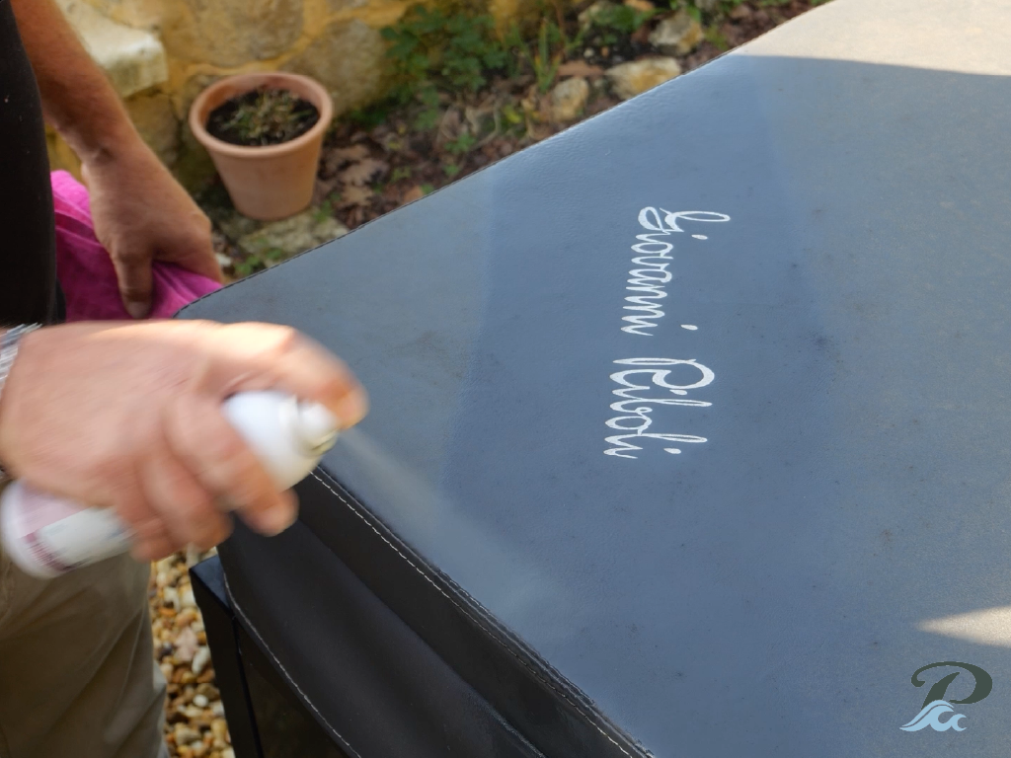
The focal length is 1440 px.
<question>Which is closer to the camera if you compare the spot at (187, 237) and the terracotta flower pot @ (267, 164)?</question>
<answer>spot at (187, 237)</answer>
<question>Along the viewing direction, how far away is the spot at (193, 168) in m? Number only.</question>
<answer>2.24</answer>
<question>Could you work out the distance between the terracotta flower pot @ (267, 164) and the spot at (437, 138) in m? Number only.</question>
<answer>0.35</answer>
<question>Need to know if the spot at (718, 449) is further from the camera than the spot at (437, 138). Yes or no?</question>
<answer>No</answer>
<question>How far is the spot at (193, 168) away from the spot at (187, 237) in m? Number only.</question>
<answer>0.96</answer>
